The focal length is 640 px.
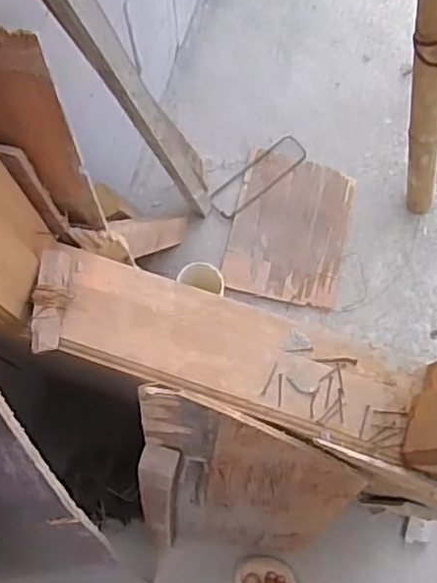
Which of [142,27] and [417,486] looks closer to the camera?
[417,486]

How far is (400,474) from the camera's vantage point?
593 millimetres

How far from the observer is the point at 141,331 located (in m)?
0.638

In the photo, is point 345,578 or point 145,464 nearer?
point 145,464

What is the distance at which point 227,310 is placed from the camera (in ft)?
2.140

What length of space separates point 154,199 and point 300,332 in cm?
90.5

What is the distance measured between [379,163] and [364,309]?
355 mm

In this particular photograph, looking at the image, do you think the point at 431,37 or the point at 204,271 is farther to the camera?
the point at 431,37

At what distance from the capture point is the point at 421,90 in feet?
3.514

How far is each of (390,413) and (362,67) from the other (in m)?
1.213

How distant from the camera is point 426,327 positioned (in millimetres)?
1388

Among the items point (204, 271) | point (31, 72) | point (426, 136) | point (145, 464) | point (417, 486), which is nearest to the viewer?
point (31, 72)

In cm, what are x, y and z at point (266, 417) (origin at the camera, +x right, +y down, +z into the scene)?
(4.7, 12.3, 61.9)

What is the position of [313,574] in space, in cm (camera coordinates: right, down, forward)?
(18.4, 54.8, 121.9)

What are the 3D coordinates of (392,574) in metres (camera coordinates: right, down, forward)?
(0.341, 0.556, 1.232)

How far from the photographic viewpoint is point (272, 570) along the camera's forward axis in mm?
1215

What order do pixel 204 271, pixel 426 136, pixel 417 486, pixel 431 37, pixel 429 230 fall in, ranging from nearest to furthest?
pixel 417 486, pixel 204 271, pixel 431 37, pixel 426 136, pixel 429 230

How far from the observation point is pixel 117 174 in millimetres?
1401

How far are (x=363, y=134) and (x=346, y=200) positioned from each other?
22.6 cm

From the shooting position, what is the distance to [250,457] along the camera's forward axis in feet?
2.342

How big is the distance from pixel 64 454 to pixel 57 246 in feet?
2.023

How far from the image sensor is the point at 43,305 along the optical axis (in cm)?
60.9

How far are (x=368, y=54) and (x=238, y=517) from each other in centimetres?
116.6
